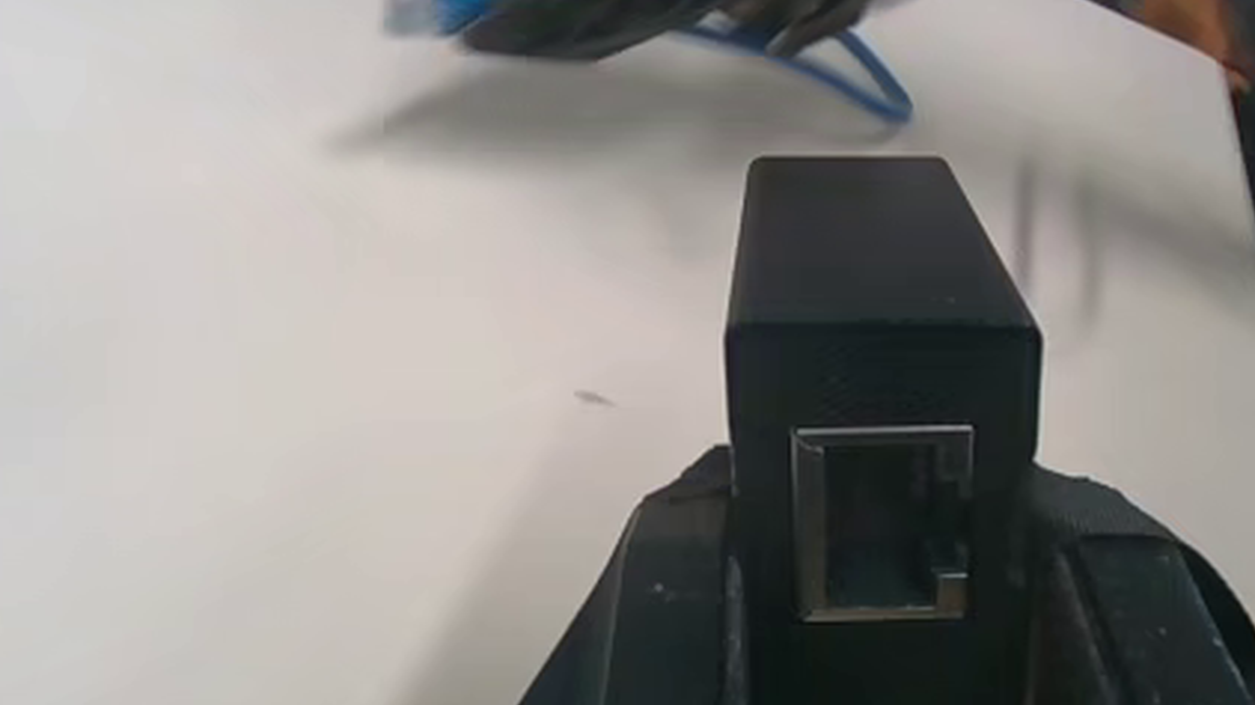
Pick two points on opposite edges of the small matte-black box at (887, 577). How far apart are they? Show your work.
Real size ≈ 1.8 cm
Endpoints: (744, 577), (1021, 577)
Apparent size = 1021 - 744 = 277 px
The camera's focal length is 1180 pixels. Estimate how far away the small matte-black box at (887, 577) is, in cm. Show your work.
Distance from the camera = focal length × real size / apparent size = 1180 × 1.8 / 277 = 7.7 cm
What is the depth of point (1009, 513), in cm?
7.7
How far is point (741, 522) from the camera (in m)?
0.077
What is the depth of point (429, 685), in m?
0.162
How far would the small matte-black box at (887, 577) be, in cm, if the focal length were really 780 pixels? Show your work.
Distance from the camera = focal length × real size / apparent size = 780 × 1.8 / 277 = 5.1 cm
